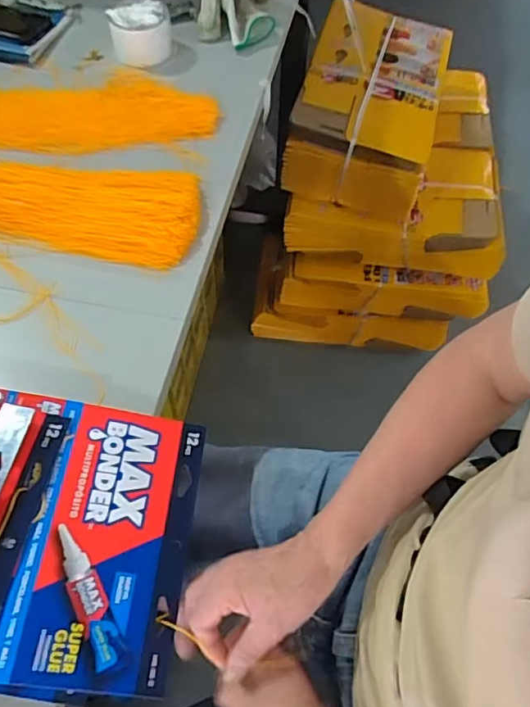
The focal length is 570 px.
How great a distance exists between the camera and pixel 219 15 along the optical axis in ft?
2.85

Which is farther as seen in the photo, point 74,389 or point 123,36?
point 123,36

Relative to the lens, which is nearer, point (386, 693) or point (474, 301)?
point (386, 693)

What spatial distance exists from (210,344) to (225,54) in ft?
2.27

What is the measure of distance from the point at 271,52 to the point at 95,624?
0.83 metres

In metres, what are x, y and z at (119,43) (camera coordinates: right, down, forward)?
(-0.197, -0.415, 0.810)

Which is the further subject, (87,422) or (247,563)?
(87,422)

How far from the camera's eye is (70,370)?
22.37 inches

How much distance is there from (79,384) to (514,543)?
0.43 m

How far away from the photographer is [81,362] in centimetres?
57.3

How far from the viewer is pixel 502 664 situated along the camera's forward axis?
290mm

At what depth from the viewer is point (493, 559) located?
0.30 metres

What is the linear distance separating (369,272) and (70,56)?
72.5cm

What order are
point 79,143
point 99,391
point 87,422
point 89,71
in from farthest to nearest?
1. point 89,71
2. point 79,143
3. point 99,391
4. point 87,422

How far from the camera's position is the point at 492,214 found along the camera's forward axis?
1.22 metres

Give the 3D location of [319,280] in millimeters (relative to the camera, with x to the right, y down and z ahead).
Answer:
(123, -156, 1293)

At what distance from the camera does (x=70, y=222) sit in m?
0.64

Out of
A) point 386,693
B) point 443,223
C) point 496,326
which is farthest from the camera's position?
point 443,223

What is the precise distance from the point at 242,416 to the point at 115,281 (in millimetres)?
784

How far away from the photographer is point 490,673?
0.30m

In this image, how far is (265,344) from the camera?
57.82 inches

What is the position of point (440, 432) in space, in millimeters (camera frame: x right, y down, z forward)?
(136, 64, 435)

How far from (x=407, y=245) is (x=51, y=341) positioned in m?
0.86
